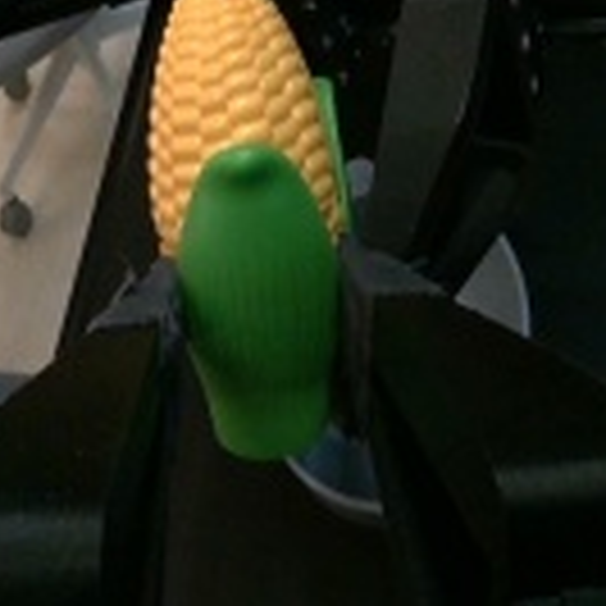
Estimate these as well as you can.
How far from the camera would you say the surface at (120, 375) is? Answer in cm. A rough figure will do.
10 cm
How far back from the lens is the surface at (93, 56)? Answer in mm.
1235 mm
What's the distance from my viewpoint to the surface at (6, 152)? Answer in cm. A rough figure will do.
135 cm
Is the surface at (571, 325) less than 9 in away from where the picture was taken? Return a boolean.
false
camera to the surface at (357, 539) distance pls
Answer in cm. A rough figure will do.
30 cm
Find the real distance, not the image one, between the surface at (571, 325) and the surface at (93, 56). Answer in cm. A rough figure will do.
110 cm
